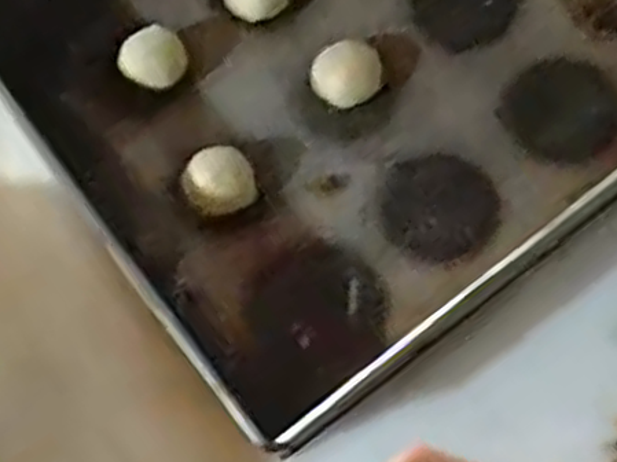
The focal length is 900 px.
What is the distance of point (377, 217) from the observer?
2.144ft

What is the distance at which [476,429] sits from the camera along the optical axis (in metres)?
0.589

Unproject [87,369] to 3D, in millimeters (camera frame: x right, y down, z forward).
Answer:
(-149, 94, 624)

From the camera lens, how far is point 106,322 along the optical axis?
2.073 feet

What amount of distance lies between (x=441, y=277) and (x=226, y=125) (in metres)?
0.212

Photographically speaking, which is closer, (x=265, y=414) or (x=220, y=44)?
(x=265, y=414)

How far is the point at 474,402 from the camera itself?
0.591m

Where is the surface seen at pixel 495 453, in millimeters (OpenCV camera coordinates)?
(124, 147, 586)

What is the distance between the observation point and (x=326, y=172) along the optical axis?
0.680 meters

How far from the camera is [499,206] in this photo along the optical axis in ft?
2.090

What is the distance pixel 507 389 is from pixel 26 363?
0.322 m

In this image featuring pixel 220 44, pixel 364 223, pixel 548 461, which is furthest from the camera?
pixel 220 44

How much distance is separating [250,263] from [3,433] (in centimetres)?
19.9

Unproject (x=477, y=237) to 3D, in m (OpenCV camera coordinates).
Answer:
(0.119, 0.004, 0.627)

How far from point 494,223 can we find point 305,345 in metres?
0.158

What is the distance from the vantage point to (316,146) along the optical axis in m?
0.693

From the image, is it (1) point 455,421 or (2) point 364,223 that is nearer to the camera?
(1) point 455,421

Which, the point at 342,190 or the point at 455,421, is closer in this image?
the point at 455,421

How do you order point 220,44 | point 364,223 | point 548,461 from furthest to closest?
1. point 220,44
2. point 364,223
3. point 548,461

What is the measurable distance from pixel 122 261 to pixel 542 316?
0.280m

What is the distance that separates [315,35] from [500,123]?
6.62 inches

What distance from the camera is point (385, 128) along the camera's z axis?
2.237 ft

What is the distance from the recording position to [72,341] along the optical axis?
0.628 metres
